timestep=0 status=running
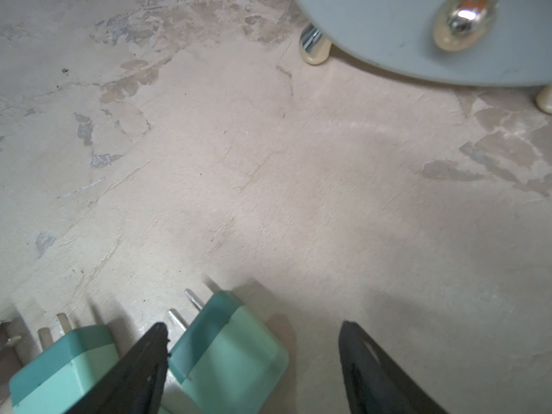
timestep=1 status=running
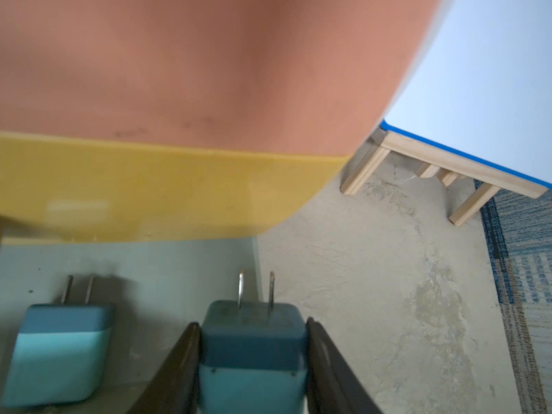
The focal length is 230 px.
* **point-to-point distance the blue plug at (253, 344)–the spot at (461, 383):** 13 inches.
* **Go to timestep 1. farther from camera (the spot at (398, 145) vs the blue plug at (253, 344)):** The spot at (398, 145).
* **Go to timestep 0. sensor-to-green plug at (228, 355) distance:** 4 inches.
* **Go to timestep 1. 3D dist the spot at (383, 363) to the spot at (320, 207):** 6 inches.
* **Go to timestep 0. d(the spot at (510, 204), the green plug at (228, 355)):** 7 inches.
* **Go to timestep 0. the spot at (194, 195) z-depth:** 6 inches.
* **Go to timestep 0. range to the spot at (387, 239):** 6 inches.
